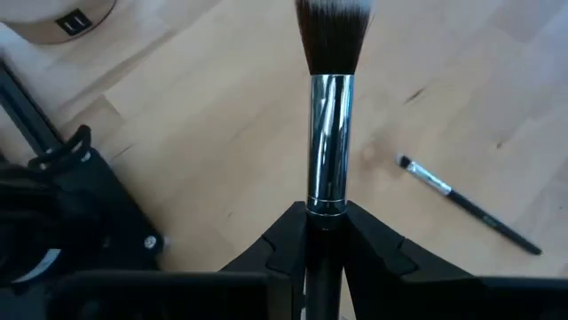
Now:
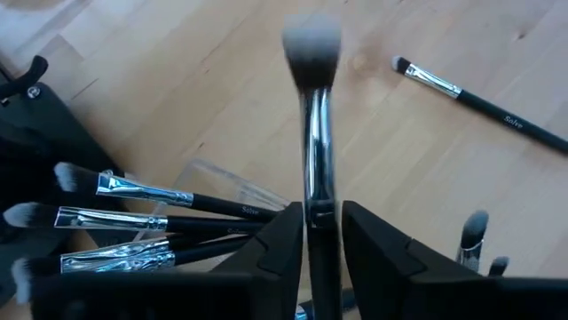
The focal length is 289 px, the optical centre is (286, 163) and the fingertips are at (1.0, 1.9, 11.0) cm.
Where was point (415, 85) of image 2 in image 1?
[414, 180]
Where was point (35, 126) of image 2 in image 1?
[86, 188]
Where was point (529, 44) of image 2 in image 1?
[505, 153]
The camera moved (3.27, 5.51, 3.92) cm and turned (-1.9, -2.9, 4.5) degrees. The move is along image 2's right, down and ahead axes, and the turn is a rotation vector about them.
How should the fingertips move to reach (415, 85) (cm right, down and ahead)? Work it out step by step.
In image 1: (414, 180)
Lens distortion: small
Without the rotation = (414, 180) rotated by (1.9, 2.9, -4.5) degrees = (432, 160)
Shift in y = 160 − 85 = 75 px
Pixels from centre = 160 − 163 = -3 px
Depth = (focal length × move down − pixels from centre × move ahead) / shift = (289 × 5.51 − (-3) × 3.92) / 75 = (1592.39 − (-11.76)) / 75 = 1604.15 / 75 = 21.4 cm
Right of the camera = (x − centre x) × depth / focal length = (415 − 286) × 21.4 / 289 = 9.6 cm
Down from the camera = (y − centre y) × depth / focal length = (85 − 163) × 21.4 / 289 = -5.8 cm
Offset = (right, down, depth) − fingertips = (9.6, -5.8, 21.4) − (1.0, 1.9, 11.0) = (8.6, -7.7, 10.4) cm
Would closing now pinch that exact spot? no
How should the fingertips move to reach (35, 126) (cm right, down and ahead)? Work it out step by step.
In image 1: (86, 188)
Lens distortion: small
Without the rotation = (86, 188) rotated by (1.9, 2.9, -4.5) degrees = (110, 192)
Shift in x = 110 − 35 = 75 px
Pixels from centre = 110 − 286 = -176 px
Depth = (focal length × move right − pixels from centre × move ahead) / shift = (289 × 3.27 − (-176) × 3.92) / 75 = (945.03 − (-689.92)) / 75 = 1634.95 / 75 = 21.8 cm
Right of the camera ≈ -19.3 cm
Down from the camera ≈ -2.8 cm
Offset = (right, down, depth) − fingertips = (-19.3, -2.8, 21.8) − (1.0, 1.9, 11.0) = (-20.3, -4.7, 10.8) cm
Would closing now pinch that exact spot? no
